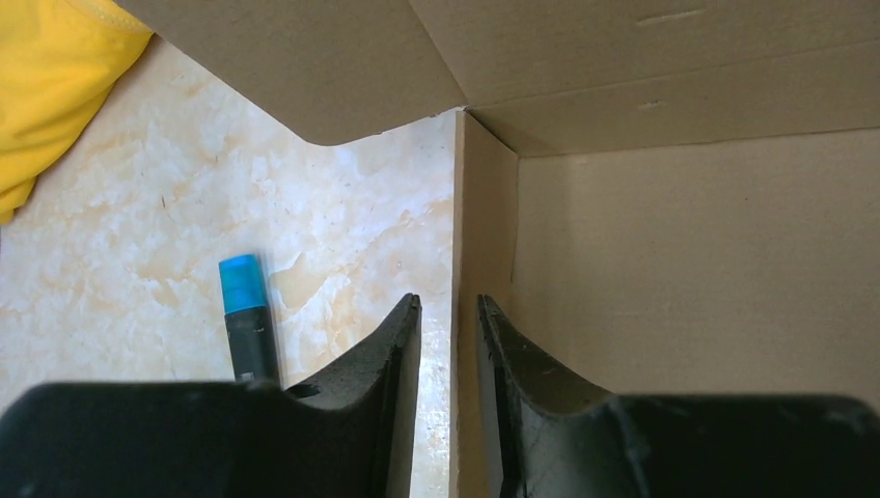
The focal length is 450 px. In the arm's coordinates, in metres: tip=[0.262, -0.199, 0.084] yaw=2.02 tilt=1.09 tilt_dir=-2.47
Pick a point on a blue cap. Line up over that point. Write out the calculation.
Blue cap: at (243, 287)
Going straight down, the gripper lands at: (465, 309)
Error right in the image: about -0.150 m
Error up in the image: about 0.015 m
Image right, in the arm's axes = (cos(yaw), sin(yaw)) = (cos(2.02), sin(2.02)) = (-0.434, 0.901)
Image up, in the arm's axes = (-sin(yaw), cos(yaw)) = (-0.901, -0.434)
Move = error right * image right + error up * image up = -0.150 * (-0.434, 0.901) + 0.015 * (-0.901, -0.434) = (0.052, -0.142) m
Target = tip + move = (0.262, -0.199) + (0.052, -0.142) = (0.314, -0.341) m
Distance to move = sqrt(0.052^2 + (-0.142)^2) = 0.151 m
Lined up already (within 0.02 m)? 0.151 >= 0.02, so no
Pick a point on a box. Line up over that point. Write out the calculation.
Box: at (667, 155)
Going straight down, the gripper lands at: (465, 309)
Error right in the image: about 0.075 m
Error up in the image: about 0.066 m
Image right, in the arm's axes = (cos(yaw), sin(yaw)) = (cos(2.02), sin(2.02)) = (-0.434, 0.901)
Image up, in the arm's axes = (-sin(yaw), cos(yaw)) = (-0.901, -0.434)
Move = error right * image right + error up * image up = 0.075 * (-0.434, 0.901) + 0.066 * (-0.901, -0.434) = (-0.092, 0.039) m
Target = tip + move = (0.262, -0.199) + (-0.092, 0.039) = (0.170, -0.160) m
Distance to move = sqrt((-0.092)^2 + 0.039^2) = 0.100 m
Lined up already (within 0.02 m)? 0.100 >= 0.02, so no
